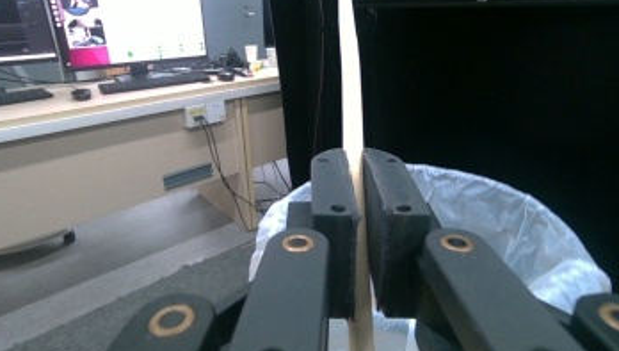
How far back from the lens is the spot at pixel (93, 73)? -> 1.68 meters
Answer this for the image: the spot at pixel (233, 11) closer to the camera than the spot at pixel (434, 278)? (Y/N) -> N
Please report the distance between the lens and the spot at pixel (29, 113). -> 1.24 meters
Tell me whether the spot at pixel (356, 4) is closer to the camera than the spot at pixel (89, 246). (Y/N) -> Y
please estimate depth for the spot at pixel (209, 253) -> 1.74 meters
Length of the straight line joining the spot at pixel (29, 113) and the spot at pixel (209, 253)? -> 0.87 meters
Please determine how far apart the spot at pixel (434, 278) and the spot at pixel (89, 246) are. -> 2.06 meters
